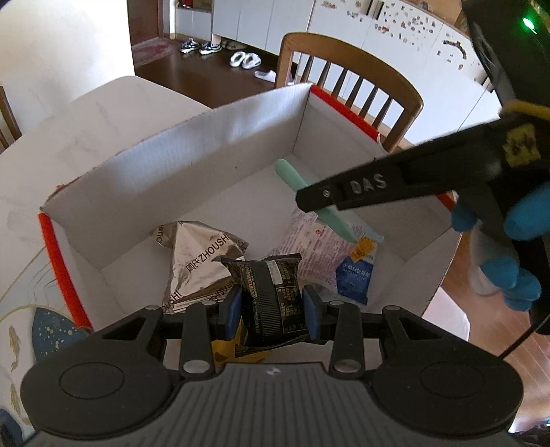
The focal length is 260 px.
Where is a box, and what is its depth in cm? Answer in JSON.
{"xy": [207, 170], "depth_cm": 23.6}
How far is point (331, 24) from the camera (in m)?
1.289
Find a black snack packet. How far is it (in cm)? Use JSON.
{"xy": [274, 318], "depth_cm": 12.7}
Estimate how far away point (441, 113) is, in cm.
126.6
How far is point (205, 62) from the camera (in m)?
1.865
